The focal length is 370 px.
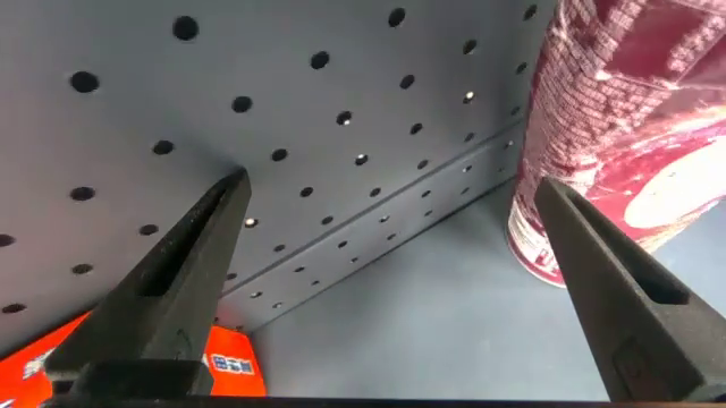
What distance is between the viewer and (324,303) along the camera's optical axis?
217 mm

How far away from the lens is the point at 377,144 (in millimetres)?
144

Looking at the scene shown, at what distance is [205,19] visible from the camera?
0.082m

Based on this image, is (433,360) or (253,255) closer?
(253,255)

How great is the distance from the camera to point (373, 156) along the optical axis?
0.487ft

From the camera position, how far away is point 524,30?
0.133 m

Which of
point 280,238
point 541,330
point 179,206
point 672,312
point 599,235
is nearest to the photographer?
point 672,312

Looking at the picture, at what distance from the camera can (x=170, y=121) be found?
0.097 m

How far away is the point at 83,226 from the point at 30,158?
28 millimetres

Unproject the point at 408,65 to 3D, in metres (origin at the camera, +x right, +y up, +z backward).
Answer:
(0.015, 0.046, -0.121)

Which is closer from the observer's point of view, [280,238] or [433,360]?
[280,238]

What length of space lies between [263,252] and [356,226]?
0.151 feet

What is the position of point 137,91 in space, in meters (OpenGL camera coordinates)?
(-0.053, 0.027, -0.087)

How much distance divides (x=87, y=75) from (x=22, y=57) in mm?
10

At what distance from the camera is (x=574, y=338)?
186 mm

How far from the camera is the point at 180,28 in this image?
0.081 m

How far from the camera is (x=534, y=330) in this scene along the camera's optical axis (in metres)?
0.192

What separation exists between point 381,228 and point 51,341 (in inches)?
5.53

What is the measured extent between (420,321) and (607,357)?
0.120m

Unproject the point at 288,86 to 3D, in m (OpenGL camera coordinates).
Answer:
(-0.021, 0.034, -0.105)

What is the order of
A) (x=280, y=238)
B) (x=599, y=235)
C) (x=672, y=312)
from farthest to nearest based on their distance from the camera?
(x=280, y=238) > (x=599, y=235) > (x=672, y=312)

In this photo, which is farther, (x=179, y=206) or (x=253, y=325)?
(x=253, y=325)

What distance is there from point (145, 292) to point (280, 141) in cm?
5.9
